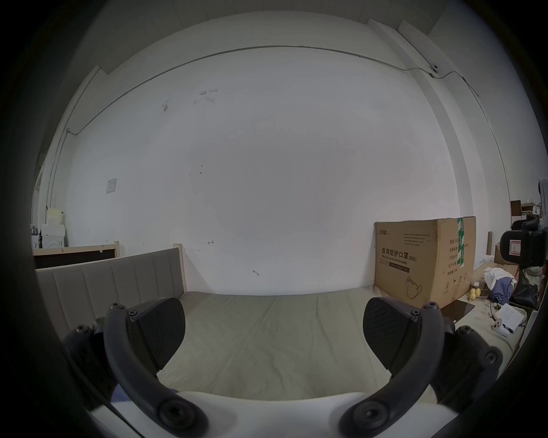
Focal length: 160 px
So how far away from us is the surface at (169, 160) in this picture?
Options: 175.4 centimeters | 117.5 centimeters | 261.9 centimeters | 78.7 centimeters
117.5 centimeters
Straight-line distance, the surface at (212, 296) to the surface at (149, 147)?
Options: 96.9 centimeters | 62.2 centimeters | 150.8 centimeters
150.8 centimeters
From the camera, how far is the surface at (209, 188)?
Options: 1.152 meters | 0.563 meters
1.152 meters
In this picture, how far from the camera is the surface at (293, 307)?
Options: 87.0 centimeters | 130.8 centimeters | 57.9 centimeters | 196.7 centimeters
87.0 centimeters
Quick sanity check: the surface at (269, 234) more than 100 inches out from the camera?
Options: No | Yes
No
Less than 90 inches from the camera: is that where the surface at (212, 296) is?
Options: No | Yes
Yes
